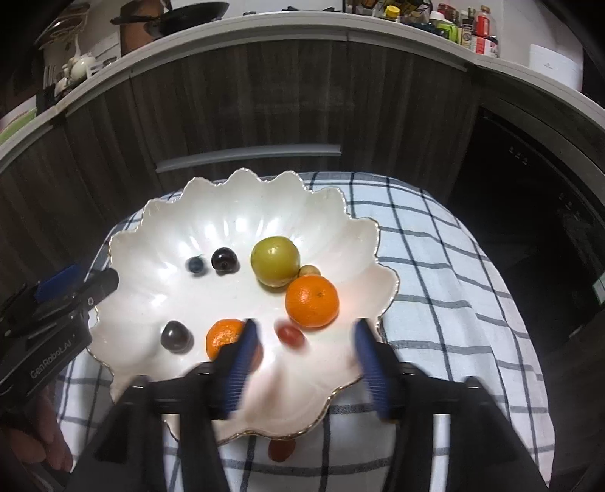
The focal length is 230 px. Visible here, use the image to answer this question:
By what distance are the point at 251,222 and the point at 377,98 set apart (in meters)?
0.508

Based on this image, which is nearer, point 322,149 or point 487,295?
point 487,295

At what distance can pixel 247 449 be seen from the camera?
0.455 ft

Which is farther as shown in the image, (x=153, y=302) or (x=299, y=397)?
(x=153, y=302)

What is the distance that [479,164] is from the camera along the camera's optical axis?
501 millimetres

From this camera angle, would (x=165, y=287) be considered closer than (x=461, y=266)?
Yes

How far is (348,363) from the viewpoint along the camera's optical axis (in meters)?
0.152

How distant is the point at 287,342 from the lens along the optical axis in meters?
0.183

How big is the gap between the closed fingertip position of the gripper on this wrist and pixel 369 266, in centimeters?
9.4

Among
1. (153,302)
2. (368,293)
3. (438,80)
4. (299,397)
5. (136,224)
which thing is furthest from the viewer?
(438,80)

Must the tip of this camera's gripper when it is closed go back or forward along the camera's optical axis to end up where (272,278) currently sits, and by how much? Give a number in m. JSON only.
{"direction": "forward", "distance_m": 0.084}

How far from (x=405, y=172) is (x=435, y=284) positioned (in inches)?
22.09

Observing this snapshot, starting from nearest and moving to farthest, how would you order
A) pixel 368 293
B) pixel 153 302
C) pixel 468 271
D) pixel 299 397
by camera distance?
1. pixel 299 397
2. pixel 368 293
3. pixel 153 302
4. pixel 468 271

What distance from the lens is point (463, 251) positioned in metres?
0.267

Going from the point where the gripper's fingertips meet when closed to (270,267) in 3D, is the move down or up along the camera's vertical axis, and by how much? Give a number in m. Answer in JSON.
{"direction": "up", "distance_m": 0.030}

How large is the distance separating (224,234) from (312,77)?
0.474 metres

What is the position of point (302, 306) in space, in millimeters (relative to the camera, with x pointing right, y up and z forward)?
(-3, -37, 187)

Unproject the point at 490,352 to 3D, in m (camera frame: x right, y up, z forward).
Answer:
(0.182, -0.091, 0.162)

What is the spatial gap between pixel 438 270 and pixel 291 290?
180 mm

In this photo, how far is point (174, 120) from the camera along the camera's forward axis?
1.637 feet

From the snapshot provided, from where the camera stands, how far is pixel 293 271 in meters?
0.216

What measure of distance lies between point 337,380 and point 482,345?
0.524 feet

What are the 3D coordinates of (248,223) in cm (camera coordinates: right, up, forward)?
(-7.2, 4.7, 28.5)

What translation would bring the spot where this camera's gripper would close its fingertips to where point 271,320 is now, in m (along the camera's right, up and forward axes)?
(-0.033, -0.019, 0.084)

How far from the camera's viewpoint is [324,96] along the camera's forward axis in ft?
1.618

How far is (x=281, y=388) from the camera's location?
16.6 centimetres

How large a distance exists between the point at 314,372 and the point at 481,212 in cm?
67.3
